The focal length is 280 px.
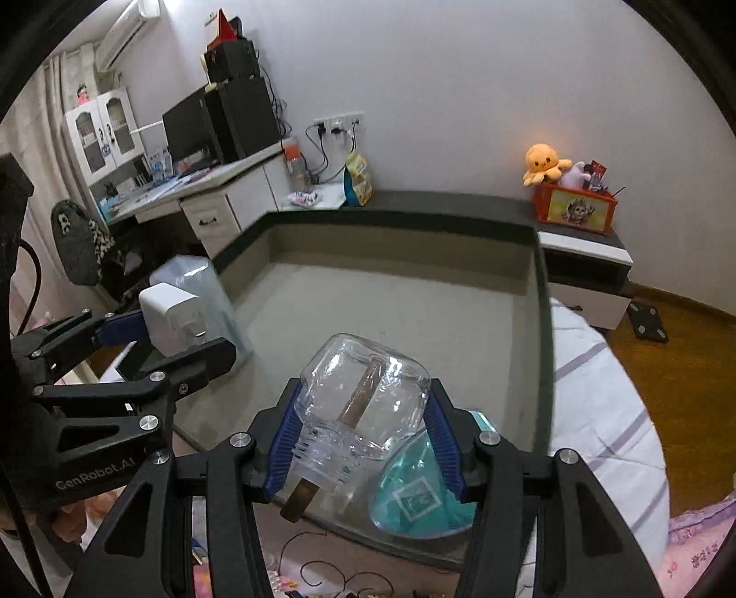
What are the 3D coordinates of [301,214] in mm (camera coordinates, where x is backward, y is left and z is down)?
(-271, 62, -103)

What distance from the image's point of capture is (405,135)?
3.263 ft

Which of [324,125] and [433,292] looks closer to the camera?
[433,292]

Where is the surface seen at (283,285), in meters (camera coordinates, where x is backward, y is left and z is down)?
(-0.270, 0.078, -0.029)

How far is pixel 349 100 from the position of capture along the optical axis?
94.1 cm

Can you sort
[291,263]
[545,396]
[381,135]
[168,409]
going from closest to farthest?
[168,409], [545,396], [291,263], [381,135]

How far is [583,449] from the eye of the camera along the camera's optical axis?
0.375ft

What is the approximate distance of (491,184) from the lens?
101.0cm

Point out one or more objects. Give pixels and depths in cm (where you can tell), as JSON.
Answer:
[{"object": "yellow plush octopus", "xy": [545, 161], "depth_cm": 71.7}, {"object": "orange storage box", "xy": [575, 207], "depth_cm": 73.7}, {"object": "teal translucent lid", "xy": [421, 492], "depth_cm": 8.8}, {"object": "clear plastic jar", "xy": [363, 395]}]

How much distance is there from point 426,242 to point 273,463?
0.21m

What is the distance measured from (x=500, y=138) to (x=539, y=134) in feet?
0.55

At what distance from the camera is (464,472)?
0.07 meters

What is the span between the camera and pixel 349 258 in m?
0.28

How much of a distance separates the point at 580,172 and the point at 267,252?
103.6cm

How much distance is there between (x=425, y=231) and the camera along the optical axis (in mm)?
230

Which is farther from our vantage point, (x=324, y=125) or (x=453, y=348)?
(x=324, y=125)

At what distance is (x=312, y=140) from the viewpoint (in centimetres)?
111.9

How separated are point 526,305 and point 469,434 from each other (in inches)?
5.76
